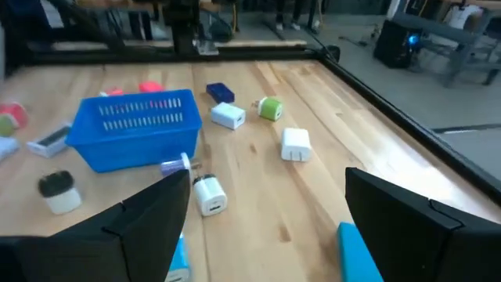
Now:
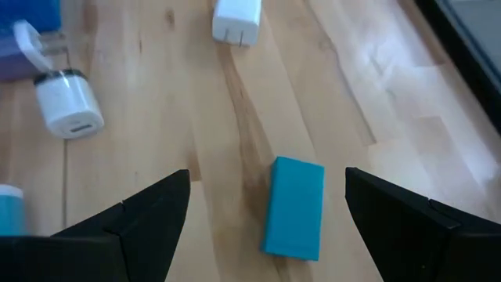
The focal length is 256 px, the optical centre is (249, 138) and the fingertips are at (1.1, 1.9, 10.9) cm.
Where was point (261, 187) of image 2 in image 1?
[332, 247]
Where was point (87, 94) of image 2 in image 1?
[220, 186]
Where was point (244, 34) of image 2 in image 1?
[302, 154]
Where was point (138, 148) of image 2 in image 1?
[246, 222]
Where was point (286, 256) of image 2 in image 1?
out of view
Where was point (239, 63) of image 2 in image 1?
[301, 171]
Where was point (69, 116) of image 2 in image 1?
[214, 197]
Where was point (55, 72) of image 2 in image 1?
[201, 176]
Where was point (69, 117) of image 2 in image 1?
[214, 198]
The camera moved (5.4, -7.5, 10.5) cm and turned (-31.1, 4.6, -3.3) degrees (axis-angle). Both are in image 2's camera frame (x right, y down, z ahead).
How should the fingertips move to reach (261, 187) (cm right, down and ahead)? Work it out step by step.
In image 1: (332, 247)
Lens distortion: small
Corrected for the turn = (332, 247) rotated by (31.1, -4.6, 3.3) degrees = (302, 105)
Parallax in y = 105 - 187 = -82 px
Pixels from centre = 105 - 138 = -33 px
Depth = (focal length * move down - pixels from centre * move ahead) / parallax = (256 * (-7.5) - (-33) * 10.5) / (-82) = (-1920 - (-346.5)) / (-82) = -1573.5 / (-82) = 19.2 cm
Right of the camera = (x - centre x) * depth / focal length = (261 - 249) * 19.2 / 256 = 0.9 cm
Down from the camera = (y - centre y) * depth / focal length = (187 - 138) * 19.2 / 256 = 3.7 cm
Offset = (right, down, depth) - fingertips = (0.9, 3.7, 19.2) - (1.1, 1.9, 10.9) = (-0.2, 1.8, 8.3) cm
Between the fingers? no
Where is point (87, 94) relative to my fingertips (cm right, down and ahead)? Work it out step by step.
In image 1: (220, 186)
Lens distortion: small
Corrected for the turn = (220, 186) rotated by (31.1, -4.6, 3.3) degrees = (198, 39)
Parallax in x = 198 - 87 = 111 px
Pixels from centre = 198 - 249 = -51 px
Depth = (focal length * move right - pixels from centre * move ahead) / parallax = (256 * 5.4 - (-51) * 10.5) / 111 = (1382.4 - (-535.5)) / 111 = 1917.9 / 111 = 17.3 cm
Right of the camera: about -11.1 cm
Down from the camera: about -3.0 cm
Offset = (right, down, depth) - fingertips = (-11.1, -3.0, 17.3) - (1.1, 1.9, 10.9) = (-12.2, -4.9, 6.4) cm
Between the fingers? no
